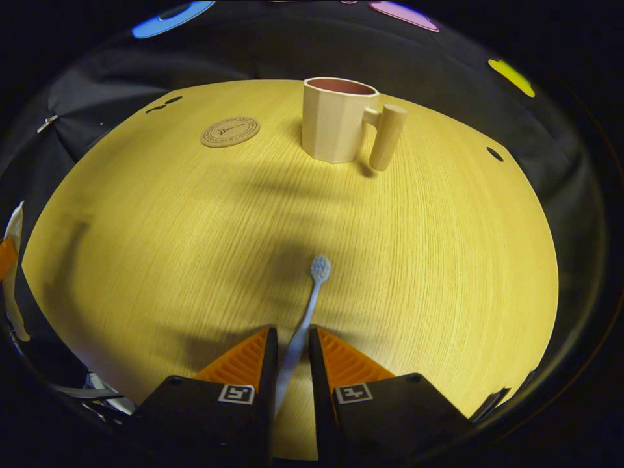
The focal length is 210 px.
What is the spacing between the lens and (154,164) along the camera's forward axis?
22.8 cm

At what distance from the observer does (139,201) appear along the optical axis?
195mm

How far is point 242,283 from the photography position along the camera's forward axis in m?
0.162

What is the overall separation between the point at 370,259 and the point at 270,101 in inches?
14.52

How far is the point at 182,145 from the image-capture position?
0.813 ft

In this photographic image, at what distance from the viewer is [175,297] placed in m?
0.149

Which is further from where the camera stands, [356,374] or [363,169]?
[363,169]

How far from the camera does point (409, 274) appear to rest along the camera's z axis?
0.177 m

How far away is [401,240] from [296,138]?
7.83 inches

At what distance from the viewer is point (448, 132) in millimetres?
332

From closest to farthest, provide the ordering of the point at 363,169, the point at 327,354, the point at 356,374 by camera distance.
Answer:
the point at 356,374 → the point at 327,354 → the point at 363,169

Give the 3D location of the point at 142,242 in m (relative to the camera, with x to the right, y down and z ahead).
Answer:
(-0.181, 0.009, 0.170)

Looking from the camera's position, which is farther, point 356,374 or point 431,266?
point 431,266

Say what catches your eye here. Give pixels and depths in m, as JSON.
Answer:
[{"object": "toothbrush", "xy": [294, 348], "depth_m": 0.134}]

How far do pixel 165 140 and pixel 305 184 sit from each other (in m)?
0.274

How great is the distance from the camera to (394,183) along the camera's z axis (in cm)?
22.9

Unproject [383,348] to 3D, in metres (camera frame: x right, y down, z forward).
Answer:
(0.064, 0.108, 0.144)

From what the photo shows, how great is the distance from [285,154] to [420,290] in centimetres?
22.8
